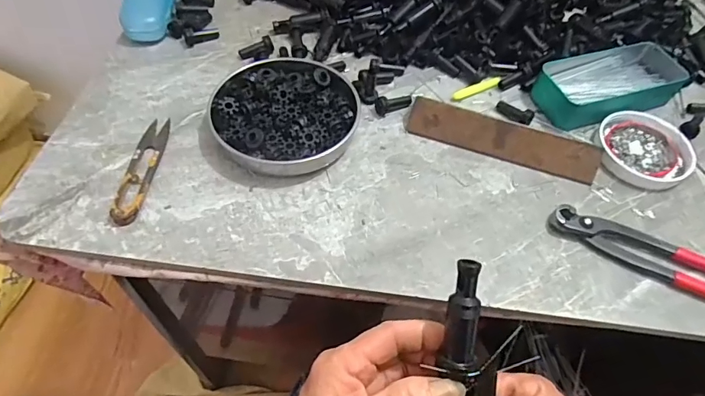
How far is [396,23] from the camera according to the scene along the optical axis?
0.528 meters

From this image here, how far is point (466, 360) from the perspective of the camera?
26.1 cm

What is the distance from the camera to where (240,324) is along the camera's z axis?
1.099 metres

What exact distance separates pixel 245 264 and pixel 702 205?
1.381 ft

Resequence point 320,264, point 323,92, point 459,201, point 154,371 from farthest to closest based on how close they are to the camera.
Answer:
point 154,371 > point 323,92 > point 459,201 > point 320,264

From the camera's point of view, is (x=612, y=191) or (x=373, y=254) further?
(x=612, y=191)

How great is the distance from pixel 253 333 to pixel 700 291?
91.3 centimetres

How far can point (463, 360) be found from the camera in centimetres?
26.1

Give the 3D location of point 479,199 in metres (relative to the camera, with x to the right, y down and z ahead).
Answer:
(0.116, 0.001, 0.414)

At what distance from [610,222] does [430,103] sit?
0.194 meters

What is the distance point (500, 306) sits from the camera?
0.354m

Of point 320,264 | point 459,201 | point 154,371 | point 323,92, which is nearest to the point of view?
point 320,264

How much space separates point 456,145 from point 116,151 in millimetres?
325

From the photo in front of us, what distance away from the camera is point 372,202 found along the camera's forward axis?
15.92 inches

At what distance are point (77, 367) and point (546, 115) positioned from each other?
44.85 inches

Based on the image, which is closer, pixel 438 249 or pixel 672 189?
pixel 438 249

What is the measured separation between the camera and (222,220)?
0.385 metres

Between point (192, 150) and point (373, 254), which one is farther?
point (192, 150)

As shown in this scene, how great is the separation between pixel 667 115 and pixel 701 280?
22.1 cm

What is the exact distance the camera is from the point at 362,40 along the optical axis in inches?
20.47

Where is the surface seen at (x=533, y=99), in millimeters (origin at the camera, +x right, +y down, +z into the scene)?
(197, -108, 494)

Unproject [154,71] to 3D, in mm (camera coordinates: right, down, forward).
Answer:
(-216, -138, 496)

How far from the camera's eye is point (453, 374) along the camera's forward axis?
254mm
